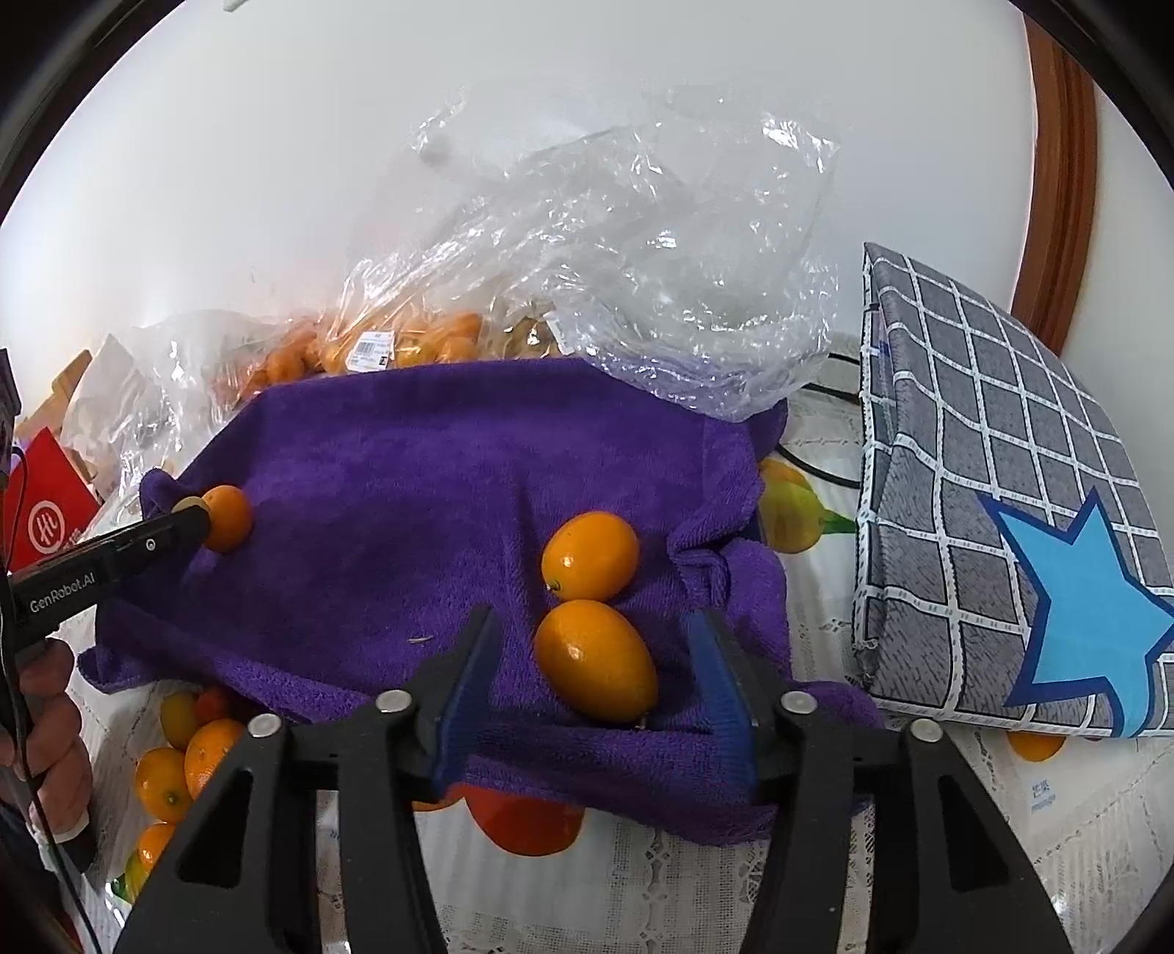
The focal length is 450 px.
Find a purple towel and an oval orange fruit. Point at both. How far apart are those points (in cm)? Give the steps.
Purple towel: at (409, 498), depth ≈ 21.8 cm
Oval orange fruit: at (593, 555), depth ≈ 15.2 cm
Gap across the image ≈ 9.6 cm
Depth gap = 21.8 − 15.2 = 6.6 cm
Straight-line distance = √(gap across the image² + depth gap²) = √(9.6² + 6.6²) = 11.6 cm
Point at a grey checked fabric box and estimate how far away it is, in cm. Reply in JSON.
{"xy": [968, 405], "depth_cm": 19.0}
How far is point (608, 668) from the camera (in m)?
0.121
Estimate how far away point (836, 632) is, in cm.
15.1
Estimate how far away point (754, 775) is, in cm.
6.2
